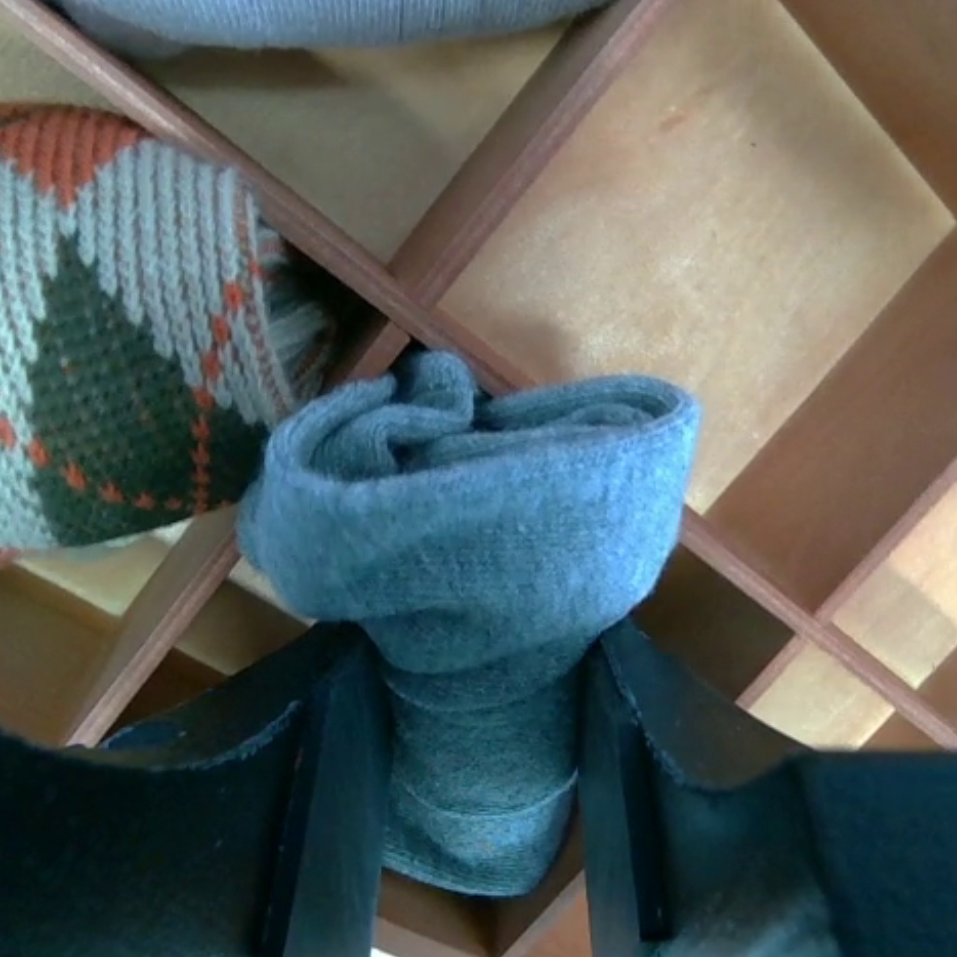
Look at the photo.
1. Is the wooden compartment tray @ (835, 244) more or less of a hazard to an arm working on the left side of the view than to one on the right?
less
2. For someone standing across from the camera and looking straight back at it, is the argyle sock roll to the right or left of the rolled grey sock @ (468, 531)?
right
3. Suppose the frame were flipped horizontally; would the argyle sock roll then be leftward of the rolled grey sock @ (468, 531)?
no
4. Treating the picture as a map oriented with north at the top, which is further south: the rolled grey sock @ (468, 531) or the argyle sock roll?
the rolled grey sock
